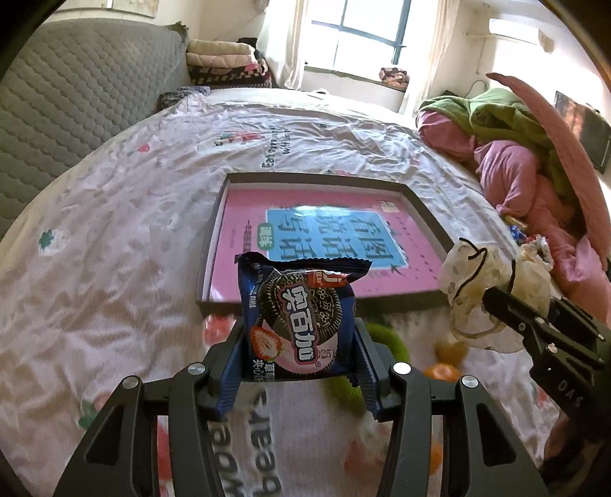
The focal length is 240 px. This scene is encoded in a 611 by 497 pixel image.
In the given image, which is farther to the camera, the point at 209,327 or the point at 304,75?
the point at 304,75

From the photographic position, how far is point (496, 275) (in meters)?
0.128

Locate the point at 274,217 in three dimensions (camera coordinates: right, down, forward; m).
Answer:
(-0.037, -0.060, 0.309)

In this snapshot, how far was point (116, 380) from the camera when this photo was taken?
0.129 meters

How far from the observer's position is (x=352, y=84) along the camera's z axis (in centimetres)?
213.7

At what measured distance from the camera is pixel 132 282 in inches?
8.03

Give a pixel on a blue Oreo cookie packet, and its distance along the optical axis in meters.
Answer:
(302,321), 0.100 meters

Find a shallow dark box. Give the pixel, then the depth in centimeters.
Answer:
(325, 178), 35.5 centimeters

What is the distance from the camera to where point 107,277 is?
0.649 feet

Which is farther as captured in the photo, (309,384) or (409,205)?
(409,205)

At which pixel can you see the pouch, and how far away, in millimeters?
[477,283], 139 millimeters

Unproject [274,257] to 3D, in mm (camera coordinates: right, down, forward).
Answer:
(-30, -6, 259)

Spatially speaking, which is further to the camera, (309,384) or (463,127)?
(463,127)

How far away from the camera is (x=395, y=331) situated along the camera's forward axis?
0.684 ft

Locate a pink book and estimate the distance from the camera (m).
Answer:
(267, 214), 0.312 m

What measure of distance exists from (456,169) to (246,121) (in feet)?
2.291

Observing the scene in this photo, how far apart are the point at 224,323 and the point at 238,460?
0.104 metres

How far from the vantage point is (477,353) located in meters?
0.190

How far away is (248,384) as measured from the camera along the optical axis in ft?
0.538

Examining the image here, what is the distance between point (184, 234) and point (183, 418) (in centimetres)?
25.2

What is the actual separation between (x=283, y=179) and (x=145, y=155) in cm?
33.4
